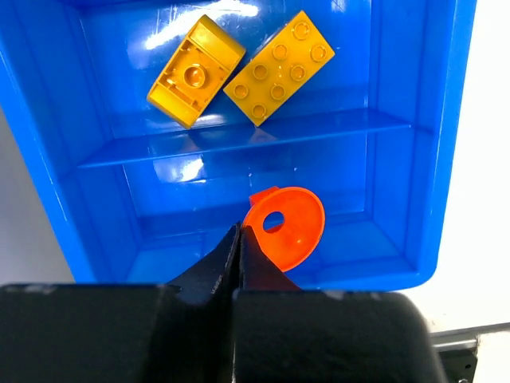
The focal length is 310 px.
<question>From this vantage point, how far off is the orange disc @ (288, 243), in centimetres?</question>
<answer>16.7 centimetres</answer>
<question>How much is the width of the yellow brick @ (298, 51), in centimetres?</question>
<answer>3.2 centimetres</answer>
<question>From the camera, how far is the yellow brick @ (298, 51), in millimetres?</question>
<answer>184 millimetres</answer>
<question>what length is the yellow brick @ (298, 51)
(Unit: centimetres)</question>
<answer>6.4 centimetres</answer>
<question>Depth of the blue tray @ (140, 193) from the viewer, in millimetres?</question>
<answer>231 millimetres</answer>
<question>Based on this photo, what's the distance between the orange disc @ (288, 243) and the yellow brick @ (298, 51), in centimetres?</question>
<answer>11.2 centimetres</answer>
